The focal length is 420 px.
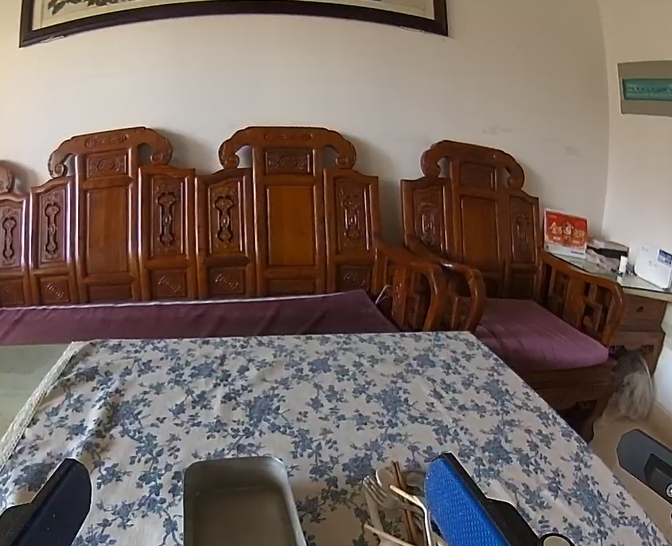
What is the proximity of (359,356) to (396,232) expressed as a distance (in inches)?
37.26

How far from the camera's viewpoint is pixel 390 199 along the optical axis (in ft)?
5.596

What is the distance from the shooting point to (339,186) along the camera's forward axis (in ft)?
5.252

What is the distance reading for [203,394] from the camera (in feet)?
2.222

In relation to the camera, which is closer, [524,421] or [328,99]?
[524,421]

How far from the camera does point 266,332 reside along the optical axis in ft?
3.986

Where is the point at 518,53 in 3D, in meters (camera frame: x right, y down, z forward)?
(0.921, -1.083, 1.672)

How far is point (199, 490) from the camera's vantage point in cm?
43.5

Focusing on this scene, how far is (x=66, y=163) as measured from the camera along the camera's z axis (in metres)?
1.367

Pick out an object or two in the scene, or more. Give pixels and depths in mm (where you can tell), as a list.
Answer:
- side cabinet [643,303]
- empty grey metal tray [246,542]: 382 mm
- blue-flowered tablecloth [293,398]: 695 mm

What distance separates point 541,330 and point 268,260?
1.041 meters

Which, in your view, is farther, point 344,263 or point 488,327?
point 344,263

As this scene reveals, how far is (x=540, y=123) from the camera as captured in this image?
1768 millimetres

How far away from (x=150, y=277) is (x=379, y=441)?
118.3cm

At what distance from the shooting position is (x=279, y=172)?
1.555 m

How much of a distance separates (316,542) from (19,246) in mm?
1636

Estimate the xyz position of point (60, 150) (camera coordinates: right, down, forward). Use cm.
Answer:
(-106.0, -54.6, 134.7)
